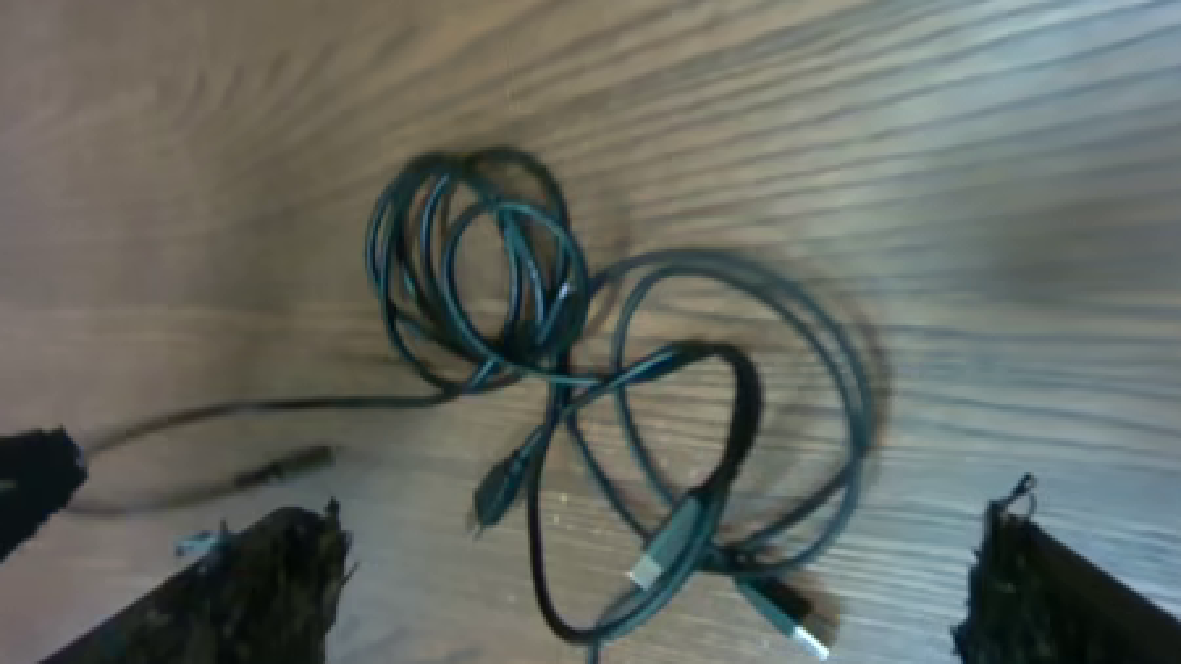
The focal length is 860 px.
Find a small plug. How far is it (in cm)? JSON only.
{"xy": [780, 602], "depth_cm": 31.5}
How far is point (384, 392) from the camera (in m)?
0.399
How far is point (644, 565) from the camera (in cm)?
33.4
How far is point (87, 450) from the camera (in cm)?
53.4
